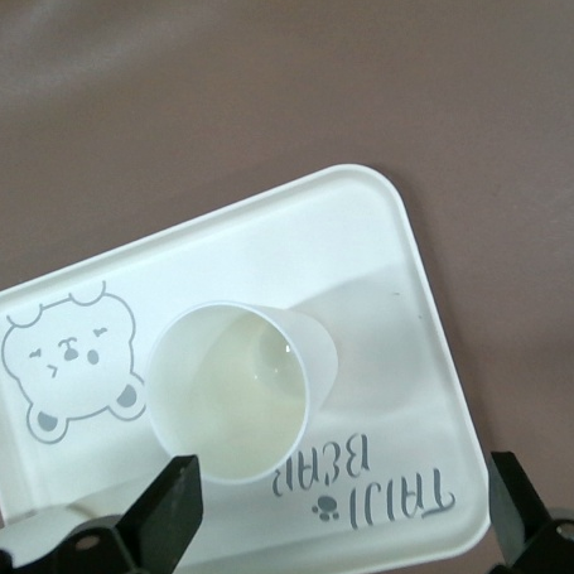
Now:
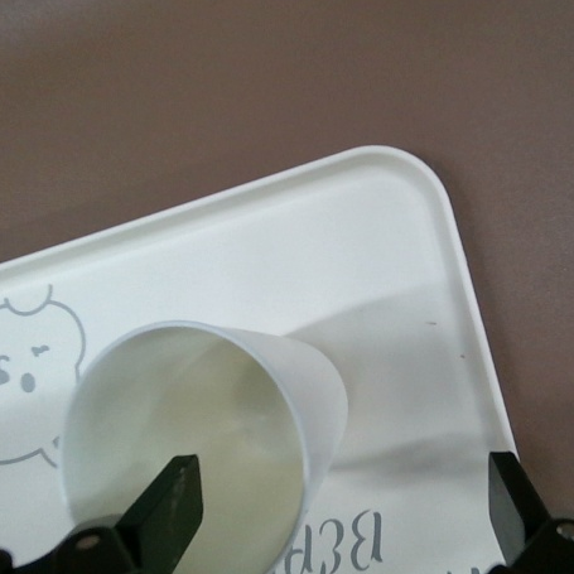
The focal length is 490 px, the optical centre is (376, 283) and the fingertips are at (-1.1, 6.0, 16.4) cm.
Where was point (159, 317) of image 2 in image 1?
[195, 300]
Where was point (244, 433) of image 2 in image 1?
[261, 382]
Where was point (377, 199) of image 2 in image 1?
[350, 204]
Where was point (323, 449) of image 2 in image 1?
[320, 390]
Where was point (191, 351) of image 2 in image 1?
[221, 324]
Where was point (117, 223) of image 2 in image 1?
[153, 232]
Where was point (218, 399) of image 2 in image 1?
[243, 358]
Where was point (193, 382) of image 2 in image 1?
[224, 345]
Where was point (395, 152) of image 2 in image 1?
[360, 168]
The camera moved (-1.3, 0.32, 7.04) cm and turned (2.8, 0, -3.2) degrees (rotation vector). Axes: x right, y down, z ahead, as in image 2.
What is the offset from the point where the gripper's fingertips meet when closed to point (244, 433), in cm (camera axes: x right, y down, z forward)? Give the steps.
Match in image 1: (261, 382)
Lens distortion: small
With the camera's turn undone = (261, 382) rotated by (-2.8, 0, 3.2) degrees = (254, 400)
Parallax in y = 400 - 433 = -33 px
Pixels from centre = 400 - 283 = 117 px
Depth = (focal length * move down - pixels from centre * move ahead) / parallax = (490 * 0.32 - 117 * 7.04) / (-33) = (156.8 - 823.68) / (-33) = -666.88 / (-33) = 20.2 cm
Right of the camera = (x - centre x) * depth / focal length = (244 - 376) * 20.2 / 490 = -5.4 cm
Down from the camera = (y - centre y) * depth / focal length = (433 - 283) * 20.2 / 490 = 6.2 cm
From the fingertips = (right, down, depth) - fingertips = (-5.4, 6.2, 20.2) - (-1.1, 6.0, 16.4) = (-4.3, 0.2, 3.8) cm
Between the fingers? no
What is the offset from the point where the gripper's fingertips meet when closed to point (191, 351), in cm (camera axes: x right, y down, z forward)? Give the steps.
Match in image 1: (221, 324)
Lens distortion: small
With the camera's turn undone = (221, 324) rotated by (-2.8, 0, 3.2) degrees = (218, 339)
Parallax in x = 218 - 191 = 27 px
Pixels from centre = 218 - 376 = -158 px
Depth = (focal length * move right - pixels from centre * move ahead) / parallax = (490 * (-1.3) - (-158) * 7.04) / 27 = (-637 - (-1112.32)) / 27 = 475.32 / 27 = 17.6 cm
Right of the camera = (x - centre x) * depth / focal length = (191 - 376) * 17.6 / 490 = -6.6 cm
Down from the camera = (y - centre y) * depth / focal length = (351 - 283) * 17.6 / 490 = 2.4 cm
From the fingertips = (right, down, depth) - fingertips = (-6.6, 2.4, 17.6) - (-1.1, 6.0, 16.4) = (-5.5, -3.6, 1.2) cm
Between the fingers? no
